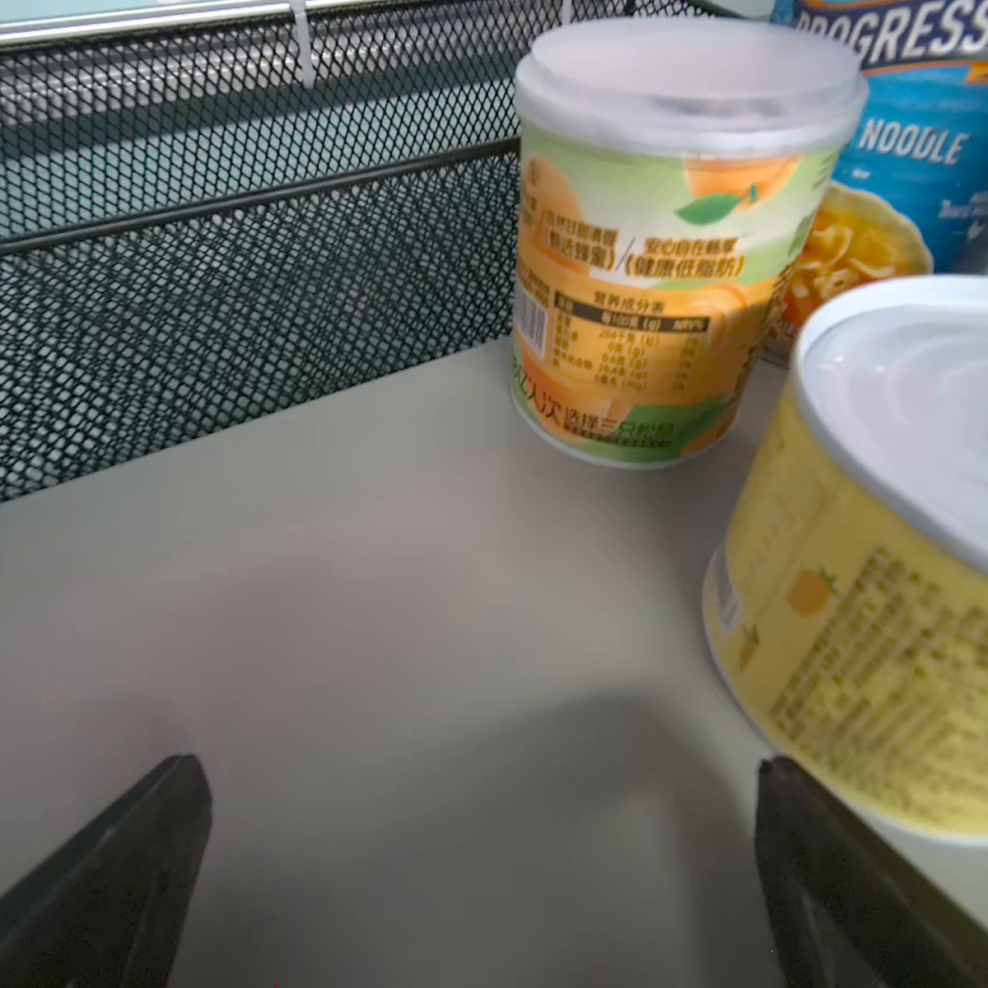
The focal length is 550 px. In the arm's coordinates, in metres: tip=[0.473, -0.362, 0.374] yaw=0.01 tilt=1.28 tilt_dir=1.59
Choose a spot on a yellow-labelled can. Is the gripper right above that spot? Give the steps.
Yellow-labelled can: pixel (949, 650)
Going straight down, the gripper lands at: (470, 818)
Error right in the image ≈ 0.065 m
Error up in the image ≈ 0.004 m
Image right, in the arm's axes = (cos(yaw), sin(yaw)) = (cos(0.01), sin(0.01)) = (1.000, 0.010)
Image up, in the arm's axes = (-sin(yaw), cos(yaw)) = (-0.010, 1.000)
Move = error right * image right + error up * image up = 0.065 * (1.000, 0.010) + 0.004 * (-0.010, 1.000) = (0.065, 0.005) m
Target = tip + move = (0.473, -0.362) + (0.065, 0.005) = (0.538, -0.357) m
Length of the move = sqrt(0.065^2 + 0.005^2) = 0.065 m
Lined up (within 0.02 m)? 0.065 >= 0.02, so no
